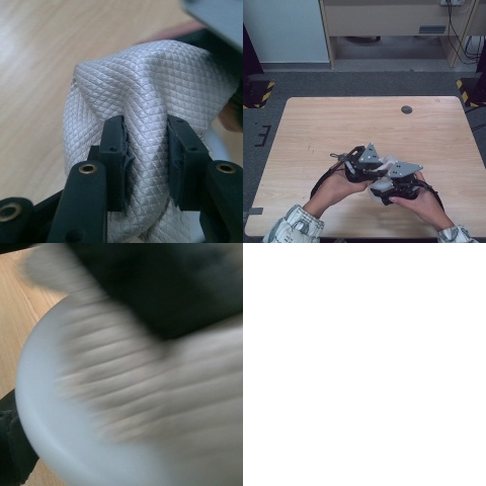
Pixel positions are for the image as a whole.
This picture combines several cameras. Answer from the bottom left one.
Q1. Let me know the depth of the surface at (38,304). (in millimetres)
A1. 290 millimetres

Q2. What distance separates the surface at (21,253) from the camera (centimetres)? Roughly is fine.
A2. 39 centimetres

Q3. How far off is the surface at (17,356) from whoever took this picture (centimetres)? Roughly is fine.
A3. 23 centimetres

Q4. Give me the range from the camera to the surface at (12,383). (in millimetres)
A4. 208 millimetres

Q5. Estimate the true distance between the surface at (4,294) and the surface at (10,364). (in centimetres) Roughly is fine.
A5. 14 centimetres

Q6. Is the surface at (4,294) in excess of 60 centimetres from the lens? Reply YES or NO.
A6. NO

